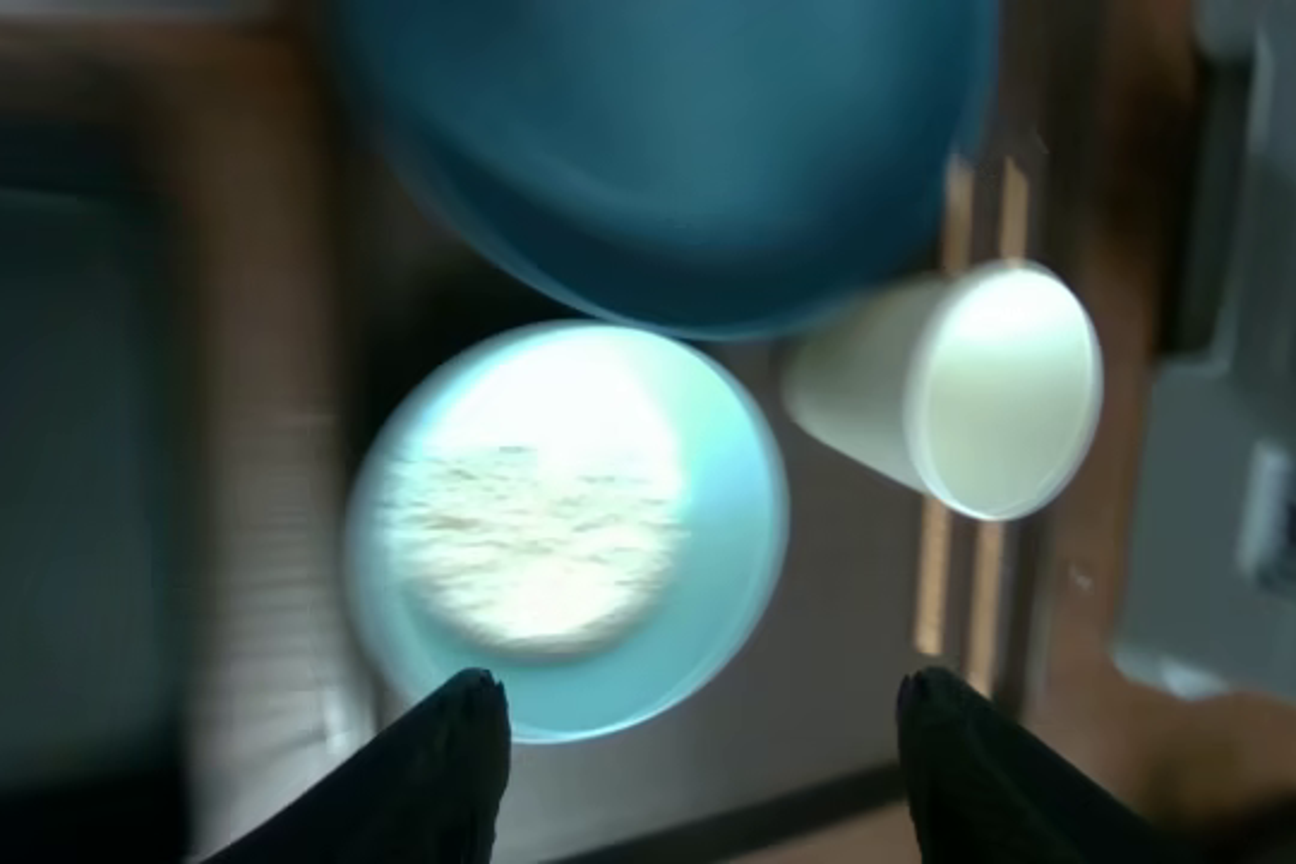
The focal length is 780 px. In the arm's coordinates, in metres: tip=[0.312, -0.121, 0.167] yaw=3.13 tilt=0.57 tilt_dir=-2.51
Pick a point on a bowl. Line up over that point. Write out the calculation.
Bowl: at (582, 385)
Going straight down, the gripper lands at: (456, 486)
Error right in the image ≈ 0.037 m
Error up in the image ≈ 0.029 m
Image right, in the arm's axes = (cos(yaw), sin(yaw)) = (cos(3.13), sin(3.13)) = (-1.000, 0.012)
Image up, in the arm's axes = (-sin(yaw), cos(yaw)) = (-0.012, -1.000)
Move = error right * image right + error up * image up = 0.037 * (-1.000, 0.012) + 0.029 * (-0.012, -1.000) = (-0.037, -0.029) m
New position = tip + move = (0.312, -0.121) + (-0.037, -0.029) = (0.275, -0.150) m
Length of the move = sqrt((-0.037)^2 + (-0.029)^2) = 0.047 m
Lined up before moving (within 0.02 m)? 0.047 >= 0.02, so no
